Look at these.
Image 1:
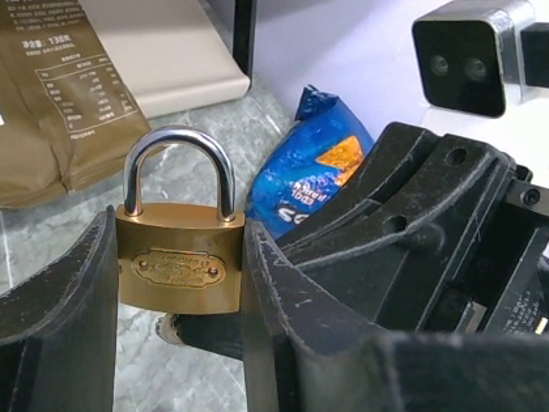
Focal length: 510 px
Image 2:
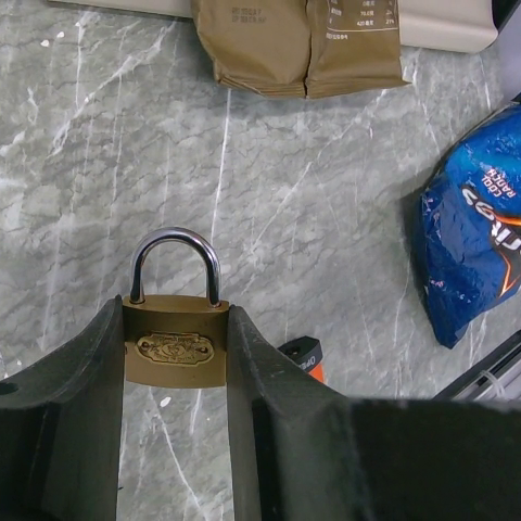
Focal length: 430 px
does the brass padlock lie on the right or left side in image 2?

left

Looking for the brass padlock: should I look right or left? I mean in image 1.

left

